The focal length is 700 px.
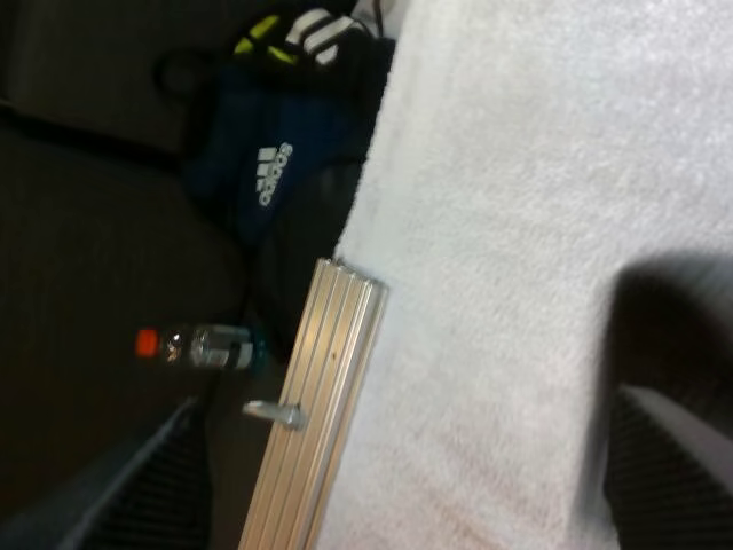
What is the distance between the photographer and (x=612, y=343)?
0.981 ft

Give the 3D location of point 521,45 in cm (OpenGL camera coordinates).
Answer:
(7.6, 12.5, -36.4)

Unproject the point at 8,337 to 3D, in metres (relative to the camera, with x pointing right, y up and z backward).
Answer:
(-0.592, -0.084, -1.138)

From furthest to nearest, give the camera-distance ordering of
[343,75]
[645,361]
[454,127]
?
1. [343,75]
2. [454,127]
3. [645,361]

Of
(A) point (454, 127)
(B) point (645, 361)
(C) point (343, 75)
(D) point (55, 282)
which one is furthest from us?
(D) point (55, 282)

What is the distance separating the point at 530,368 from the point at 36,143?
96.5 centimetres

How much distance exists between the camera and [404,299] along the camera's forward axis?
0.42m

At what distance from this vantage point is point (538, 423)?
32.6cm

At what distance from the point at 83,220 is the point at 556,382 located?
1.00 metres

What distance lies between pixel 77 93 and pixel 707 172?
1003mm

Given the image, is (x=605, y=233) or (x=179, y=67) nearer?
(x=605, y=233)

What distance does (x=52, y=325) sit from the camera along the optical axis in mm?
1171

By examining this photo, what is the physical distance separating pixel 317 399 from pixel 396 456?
0.290 feet

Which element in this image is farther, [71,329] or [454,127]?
[71,329]

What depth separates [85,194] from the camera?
1.12 meters

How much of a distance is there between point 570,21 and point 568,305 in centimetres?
13.7

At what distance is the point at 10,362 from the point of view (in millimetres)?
1155

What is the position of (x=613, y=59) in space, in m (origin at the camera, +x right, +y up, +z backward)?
(0.107, 0.101, -0.315)

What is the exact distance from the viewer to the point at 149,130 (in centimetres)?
112.7

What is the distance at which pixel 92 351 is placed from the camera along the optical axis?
1224mm

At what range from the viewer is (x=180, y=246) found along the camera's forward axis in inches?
48.57

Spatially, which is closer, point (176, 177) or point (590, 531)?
point (590, 531)

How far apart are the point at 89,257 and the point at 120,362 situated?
20.9 cm
